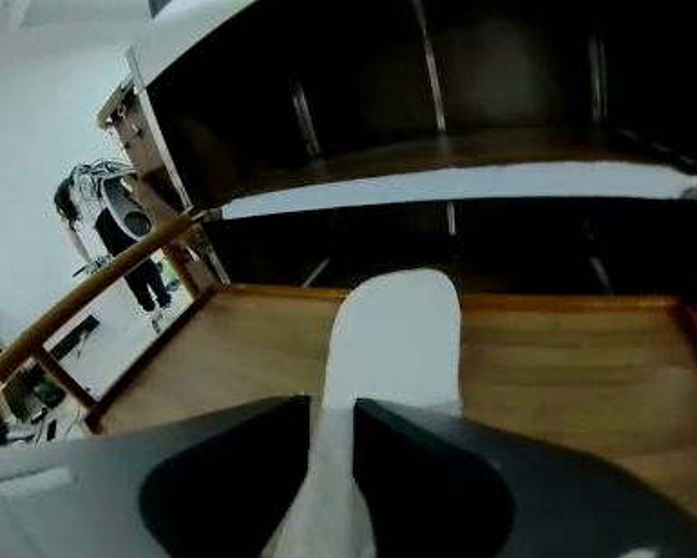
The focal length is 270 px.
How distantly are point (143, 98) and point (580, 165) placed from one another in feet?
1.822

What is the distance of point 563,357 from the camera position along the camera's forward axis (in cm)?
19.8

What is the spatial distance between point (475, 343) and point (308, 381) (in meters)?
0.159

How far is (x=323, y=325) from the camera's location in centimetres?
31.3

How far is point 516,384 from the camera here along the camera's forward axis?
0.642 feet

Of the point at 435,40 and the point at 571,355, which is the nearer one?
the point at 571,355

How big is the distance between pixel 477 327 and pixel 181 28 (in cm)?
47.2

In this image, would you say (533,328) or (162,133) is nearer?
(533,328)

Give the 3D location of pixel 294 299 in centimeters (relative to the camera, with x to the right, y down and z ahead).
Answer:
(-7.3, 2.9, 36.5)

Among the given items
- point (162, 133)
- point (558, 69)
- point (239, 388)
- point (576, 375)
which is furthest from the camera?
point (558, 69)

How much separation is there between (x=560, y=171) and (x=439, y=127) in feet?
1.410

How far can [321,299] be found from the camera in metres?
0.349

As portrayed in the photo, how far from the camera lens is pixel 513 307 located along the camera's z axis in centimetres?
25.1

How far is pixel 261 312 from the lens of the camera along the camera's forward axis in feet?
1.182

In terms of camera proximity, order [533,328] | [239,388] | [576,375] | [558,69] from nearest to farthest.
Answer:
[576,375]
[533,328]
[239,388]
[558,69]

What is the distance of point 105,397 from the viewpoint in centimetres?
26.3

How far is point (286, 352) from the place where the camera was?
293 mm

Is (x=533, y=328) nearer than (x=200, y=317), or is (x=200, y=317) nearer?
(x=533, y=328)

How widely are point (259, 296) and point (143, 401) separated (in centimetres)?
20.7

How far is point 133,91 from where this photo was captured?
0.312 metres

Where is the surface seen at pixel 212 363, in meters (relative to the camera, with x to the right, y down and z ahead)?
(-0.162, 0.103, 0.302)

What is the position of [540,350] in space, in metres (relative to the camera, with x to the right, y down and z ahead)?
(0.167, 0.064, 0.211)

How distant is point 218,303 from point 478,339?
362 millimetres
